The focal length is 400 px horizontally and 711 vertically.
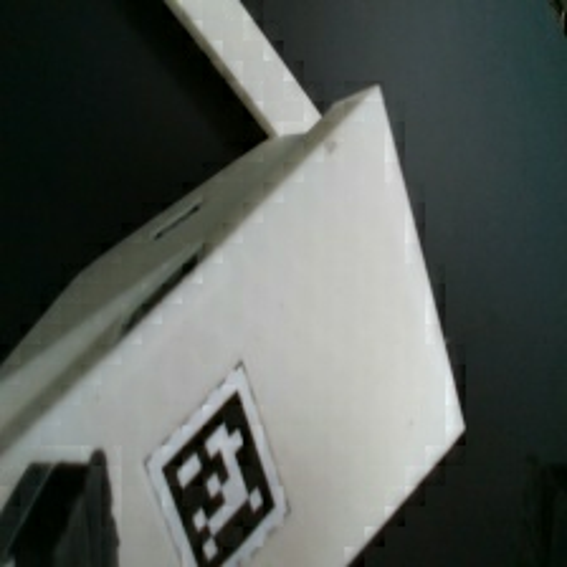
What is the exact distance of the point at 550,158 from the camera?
11.98 inches

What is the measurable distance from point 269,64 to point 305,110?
0.99 inches

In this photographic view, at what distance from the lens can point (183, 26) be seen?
0.791 feet

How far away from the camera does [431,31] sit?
0.900 ft

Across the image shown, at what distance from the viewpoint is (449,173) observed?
286mm

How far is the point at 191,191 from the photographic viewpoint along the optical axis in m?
0.250

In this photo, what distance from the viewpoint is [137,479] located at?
9.1cm

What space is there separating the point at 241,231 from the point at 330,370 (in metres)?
0.029

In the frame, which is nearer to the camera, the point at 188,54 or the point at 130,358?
the point at 130,358

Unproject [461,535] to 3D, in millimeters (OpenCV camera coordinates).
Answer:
(137, 113, 315)

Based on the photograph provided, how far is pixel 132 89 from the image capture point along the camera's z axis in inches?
9.34

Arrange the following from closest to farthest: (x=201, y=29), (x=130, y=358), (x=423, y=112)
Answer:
1. (x=130, y=358)
2. (x=201, y=29)
3. (x=423, y=112)

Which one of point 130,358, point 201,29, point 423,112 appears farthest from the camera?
point 423,112

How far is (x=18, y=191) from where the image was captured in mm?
227

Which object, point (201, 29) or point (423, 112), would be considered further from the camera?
point (423, 112)

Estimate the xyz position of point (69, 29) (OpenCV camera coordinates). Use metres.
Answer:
(-0.123, -0.079, 0.226)

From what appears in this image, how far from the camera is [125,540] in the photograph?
0.091 m

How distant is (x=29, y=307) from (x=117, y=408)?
0.185 m

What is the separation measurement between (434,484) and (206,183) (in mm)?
211

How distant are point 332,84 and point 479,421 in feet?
0.605

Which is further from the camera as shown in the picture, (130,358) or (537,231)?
(537,231)

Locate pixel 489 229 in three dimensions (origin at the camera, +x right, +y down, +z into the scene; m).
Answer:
(0.149, -0.021, 0.297)
